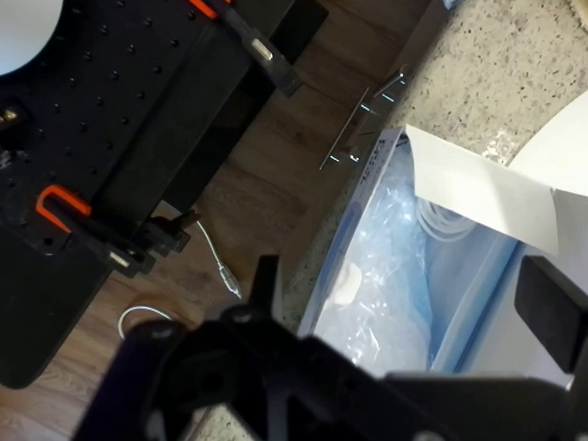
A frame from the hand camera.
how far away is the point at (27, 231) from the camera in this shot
It's roughly 0.400 metres from the lens.
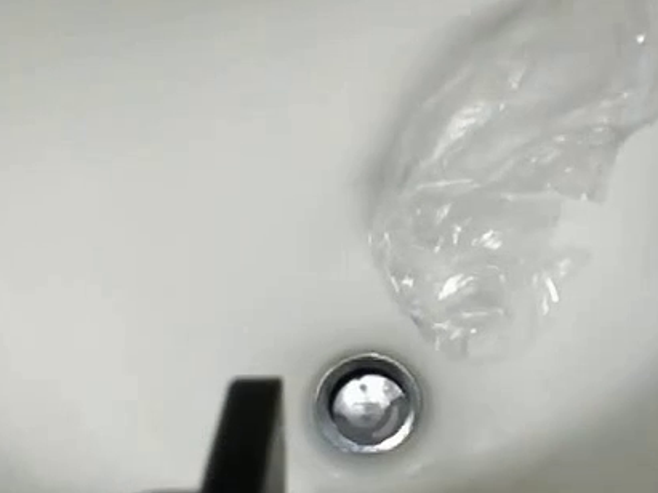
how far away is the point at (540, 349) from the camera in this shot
It's roughly 0.447 metres from the lens.
